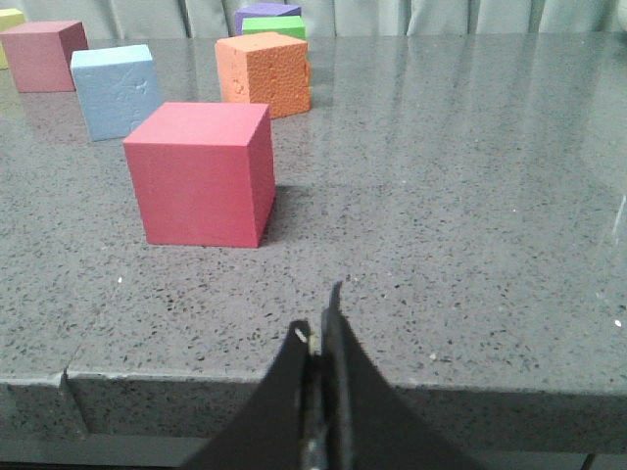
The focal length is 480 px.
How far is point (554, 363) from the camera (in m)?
0.189
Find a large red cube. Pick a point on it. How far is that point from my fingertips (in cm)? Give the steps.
Where the fingertips would meet: at (322, 356), depth ≈ 11.7 cm
Large red cube: at (199, 157), depth ≈ 23.4 cm
Forward = object depth − fingertip depth = 23.4 − 11.7 = 11.7 cm
Right of the fingertips ≈ -5.7 cm
Down from the fingertips ≈ -6.4 cm
Total distance = √(forward² + right² + down²) = √(11.7² + (-5.7)² + (-6.4)²) = 14.5 cm
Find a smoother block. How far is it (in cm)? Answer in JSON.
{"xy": [265, 66], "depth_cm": 40.1}
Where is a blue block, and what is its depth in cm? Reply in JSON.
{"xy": [116, 83], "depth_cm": 38.2}
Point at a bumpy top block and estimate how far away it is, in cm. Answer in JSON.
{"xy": [286, 24], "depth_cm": 48.4}
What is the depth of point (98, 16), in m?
0.727
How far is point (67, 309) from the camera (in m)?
0.222
